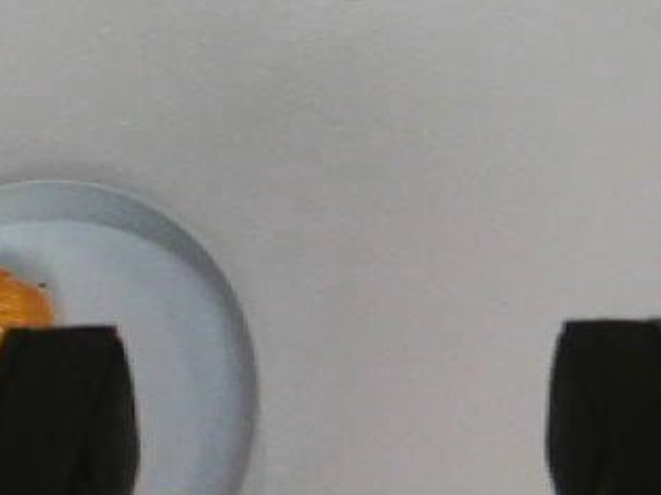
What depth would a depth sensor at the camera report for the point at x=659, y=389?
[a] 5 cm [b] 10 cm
b
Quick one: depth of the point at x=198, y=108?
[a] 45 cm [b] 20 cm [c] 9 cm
a
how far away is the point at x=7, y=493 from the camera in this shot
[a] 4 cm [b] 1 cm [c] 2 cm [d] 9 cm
d
